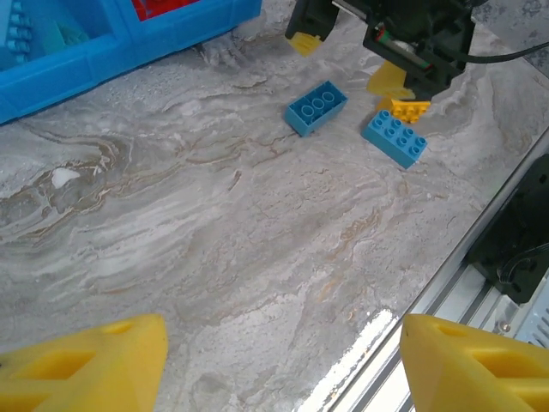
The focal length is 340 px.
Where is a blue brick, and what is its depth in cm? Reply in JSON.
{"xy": [321, 105], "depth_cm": 35.4}
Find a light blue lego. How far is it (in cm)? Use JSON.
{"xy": [15, 34], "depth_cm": 30.1}
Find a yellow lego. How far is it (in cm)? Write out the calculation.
Location: (408, 112)
Edge pixels: (376, 108), (423, 112)
Size in pixels = √((423 - 376)² + (112 - 108)²) = 47 px
True size ≈ 5.1 cm
Distance = focal length · true size / size in pixels = 340 · 5.1 / 47 = 36.9 cm
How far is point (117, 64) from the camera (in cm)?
30.3
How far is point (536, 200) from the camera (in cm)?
34.3
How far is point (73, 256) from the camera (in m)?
0.267
